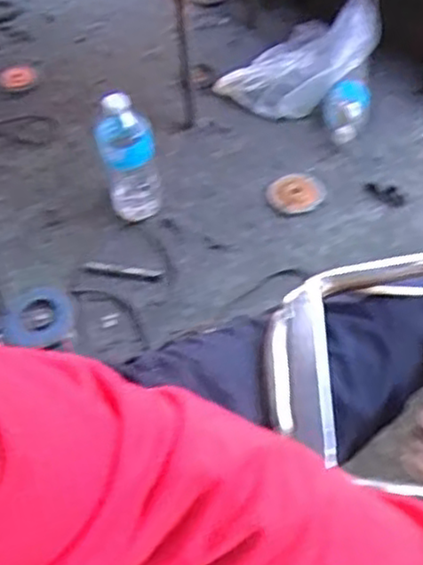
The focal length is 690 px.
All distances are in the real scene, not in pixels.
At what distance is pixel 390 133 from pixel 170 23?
1.857ft

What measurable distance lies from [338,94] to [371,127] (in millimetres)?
104

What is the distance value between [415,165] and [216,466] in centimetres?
107.0

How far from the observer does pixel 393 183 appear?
1226mm

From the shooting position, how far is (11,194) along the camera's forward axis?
52.70 inches

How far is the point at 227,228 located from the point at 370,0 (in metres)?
0.538

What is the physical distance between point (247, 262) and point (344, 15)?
0.542m

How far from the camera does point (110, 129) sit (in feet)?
3.647

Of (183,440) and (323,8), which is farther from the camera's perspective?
(323,8)

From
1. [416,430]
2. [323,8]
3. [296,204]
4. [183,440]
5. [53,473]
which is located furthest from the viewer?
[323,8]

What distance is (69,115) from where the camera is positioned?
142.7cm

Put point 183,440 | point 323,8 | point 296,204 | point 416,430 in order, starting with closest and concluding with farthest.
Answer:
point 183,440, point 416,430, point 296,204, point 323,8

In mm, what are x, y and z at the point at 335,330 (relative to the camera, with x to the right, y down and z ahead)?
(102, 39, 566)

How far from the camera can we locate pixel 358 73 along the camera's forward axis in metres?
1.347

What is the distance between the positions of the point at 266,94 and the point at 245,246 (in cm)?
37.5

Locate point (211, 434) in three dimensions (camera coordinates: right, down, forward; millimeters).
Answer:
(1, 65, 316)

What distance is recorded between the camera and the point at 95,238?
1.241 m

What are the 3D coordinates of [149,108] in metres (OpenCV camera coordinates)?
(-0.130, -0.370, 1.454)

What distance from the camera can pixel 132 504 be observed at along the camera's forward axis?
11.07 inches

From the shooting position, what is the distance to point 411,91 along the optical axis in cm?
136.5

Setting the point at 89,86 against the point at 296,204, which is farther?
the point at 89,86

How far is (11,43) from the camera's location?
1.629 m

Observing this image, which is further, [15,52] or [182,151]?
[15,52]
